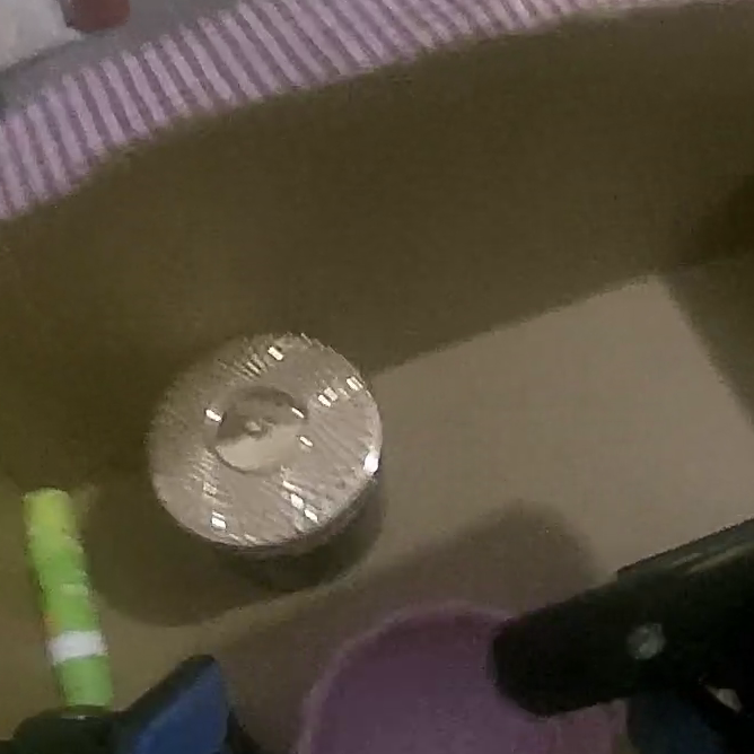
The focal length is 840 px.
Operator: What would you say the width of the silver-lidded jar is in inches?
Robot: About 2.3 inches.
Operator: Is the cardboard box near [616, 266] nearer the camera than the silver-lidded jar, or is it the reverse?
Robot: The silver-lidded jar is nearer the lens.
